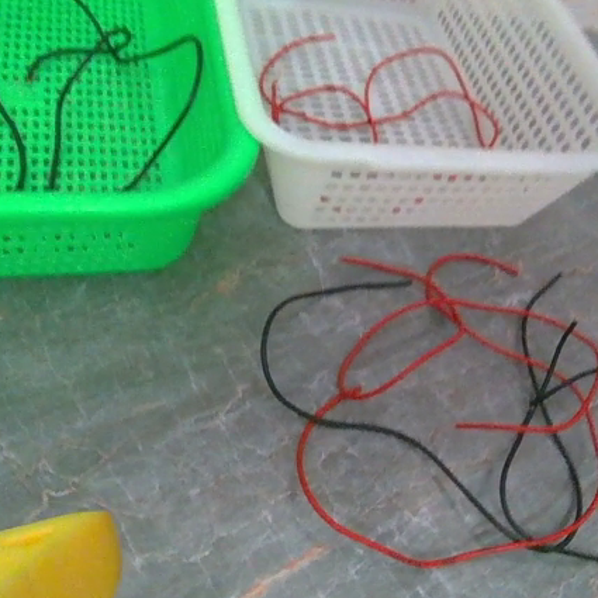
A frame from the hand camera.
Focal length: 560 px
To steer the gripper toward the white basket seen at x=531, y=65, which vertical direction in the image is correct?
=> up
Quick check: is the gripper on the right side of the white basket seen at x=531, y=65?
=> no
